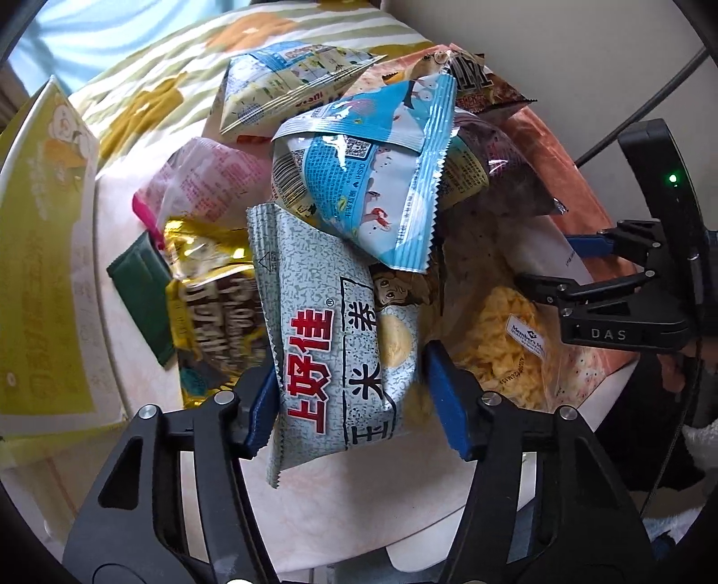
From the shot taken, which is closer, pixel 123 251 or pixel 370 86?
pixel 123 251

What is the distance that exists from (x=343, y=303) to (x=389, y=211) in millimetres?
35

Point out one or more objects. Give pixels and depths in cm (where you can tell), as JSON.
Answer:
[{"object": "blue-and-white bag", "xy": [373, 179], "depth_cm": 9.5}, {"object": "gold bag", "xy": [211, 305]}, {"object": "green packet", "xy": [144, 292], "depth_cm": 15.3}, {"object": "pink bag", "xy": [202, 179], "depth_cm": 14.3}, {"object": "yellow-green box", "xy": [45, 269]}]

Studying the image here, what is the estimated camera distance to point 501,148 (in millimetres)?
141

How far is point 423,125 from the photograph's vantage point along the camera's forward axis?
0.323 ft

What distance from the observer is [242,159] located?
152 millimetres

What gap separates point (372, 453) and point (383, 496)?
0.04 meters

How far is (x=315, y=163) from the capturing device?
0.334 feet

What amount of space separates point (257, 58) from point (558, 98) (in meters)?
0.73

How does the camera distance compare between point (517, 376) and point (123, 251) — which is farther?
point (123, 251)

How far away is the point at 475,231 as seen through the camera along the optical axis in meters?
0.17

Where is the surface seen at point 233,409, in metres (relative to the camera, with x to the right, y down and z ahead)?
(-0.037, 0.040, 0.070)

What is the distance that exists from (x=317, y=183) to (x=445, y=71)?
6.88 inches

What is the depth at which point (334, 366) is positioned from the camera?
9.1 centimetres

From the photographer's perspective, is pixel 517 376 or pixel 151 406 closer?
pixel 151 406

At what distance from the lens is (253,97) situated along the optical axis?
130 mm

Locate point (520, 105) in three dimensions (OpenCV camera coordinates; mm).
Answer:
(142, -149, 180)

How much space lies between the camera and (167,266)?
0.529 ft
